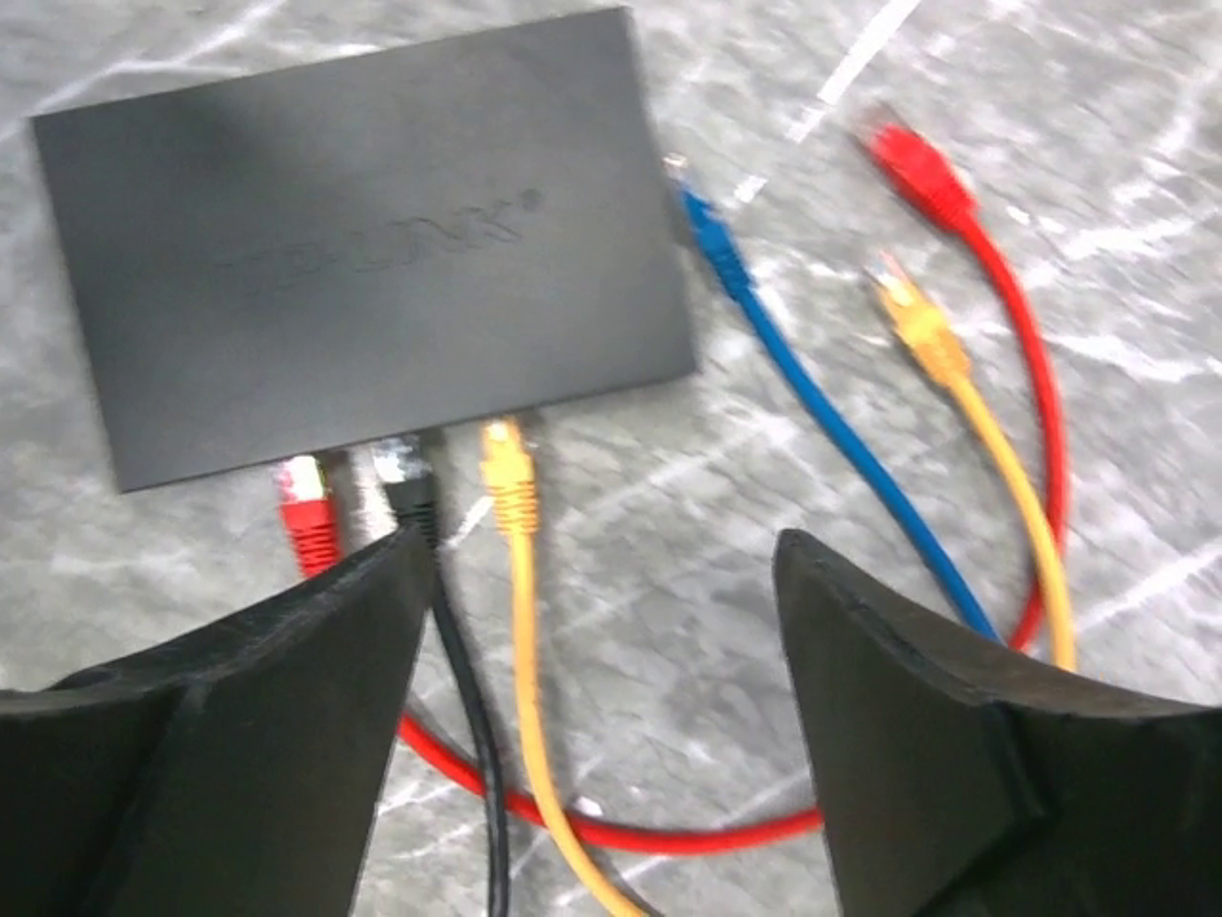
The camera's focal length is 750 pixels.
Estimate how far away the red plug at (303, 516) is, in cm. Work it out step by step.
Real size: about 1.4 cm
Edge pixels: (284, 523), (333, 507)
Size in pixels = sqrt((333 - 284)^2 + (523 - 507)^2) = 52 px
Depth = focal length * real size / size in pixels = 750 * 1.4 / 52 = 20.2 cm
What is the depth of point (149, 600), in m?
0.223
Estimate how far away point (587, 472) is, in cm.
22.7
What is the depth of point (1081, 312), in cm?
23.2
